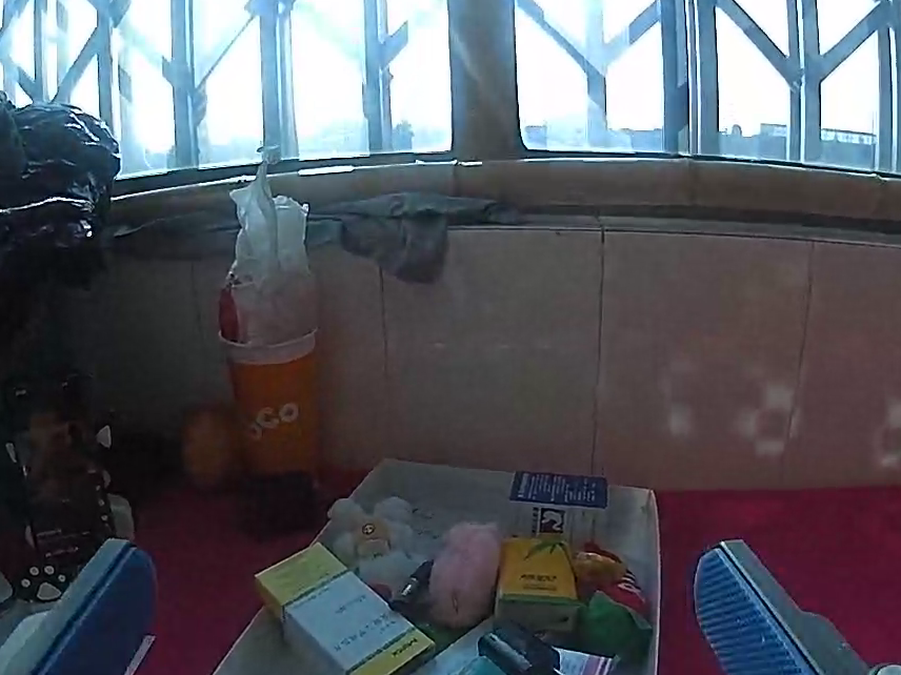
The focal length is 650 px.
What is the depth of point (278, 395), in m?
0.55
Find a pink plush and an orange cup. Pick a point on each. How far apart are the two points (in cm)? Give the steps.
Pink plush: at (463, 572), depth ≈ 40.0 cm
Orange cup: at (276, 396), depth ≈ 54.6 cm
Offset in the image plane ≈ 18.4 cm
Depth offset = 54.6 − 40.0 = 14.6 cm
Distance = √(offset in the image plane² + depth offset²) = √(18.4² + 14.6²) = 23.5 cm
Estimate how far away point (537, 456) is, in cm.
61.4
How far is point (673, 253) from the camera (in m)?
0.53
